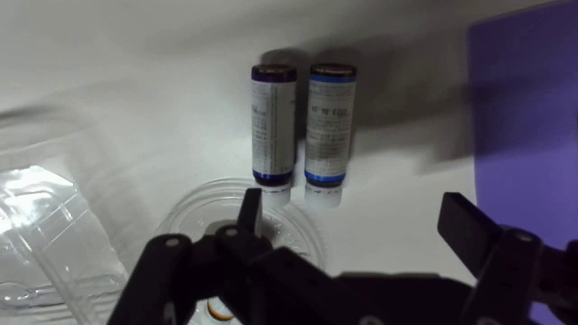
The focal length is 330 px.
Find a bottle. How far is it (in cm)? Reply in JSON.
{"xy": [332, 79], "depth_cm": 16.2}
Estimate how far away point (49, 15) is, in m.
0.186
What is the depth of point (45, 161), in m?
0.223
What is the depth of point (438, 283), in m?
0.094
